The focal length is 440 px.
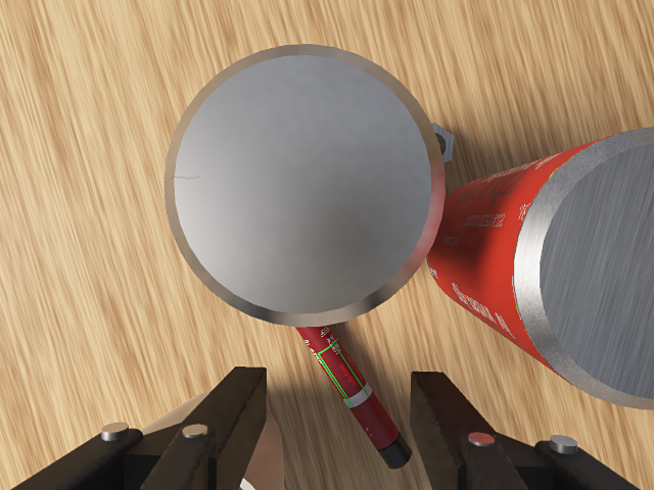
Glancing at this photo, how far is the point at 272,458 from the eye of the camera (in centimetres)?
18.2

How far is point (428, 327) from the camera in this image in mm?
222

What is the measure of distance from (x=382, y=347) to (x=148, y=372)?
121 mm

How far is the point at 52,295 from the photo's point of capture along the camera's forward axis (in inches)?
9.03

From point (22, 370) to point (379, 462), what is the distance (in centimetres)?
19.0

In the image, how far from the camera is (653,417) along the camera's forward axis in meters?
0.220

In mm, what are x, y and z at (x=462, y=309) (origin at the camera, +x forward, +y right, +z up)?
(221, 68, -33)

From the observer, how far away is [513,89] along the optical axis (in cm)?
21.5

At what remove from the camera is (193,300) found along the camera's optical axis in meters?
0.226

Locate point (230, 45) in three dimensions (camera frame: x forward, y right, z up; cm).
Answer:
(21.9, -4.7, 9.8)

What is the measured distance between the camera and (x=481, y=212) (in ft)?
0.449

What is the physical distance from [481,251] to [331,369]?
0.110 meters

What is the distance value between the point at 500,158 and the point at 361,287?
149 millimetres

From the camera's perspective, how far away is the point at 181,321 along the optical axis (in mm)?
227

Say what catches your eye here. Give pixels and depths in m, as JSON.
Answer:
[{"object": "marker", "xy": [357, 394], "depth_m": 0.211}, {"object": "can", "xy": [305, 185], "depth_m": 0.100}]
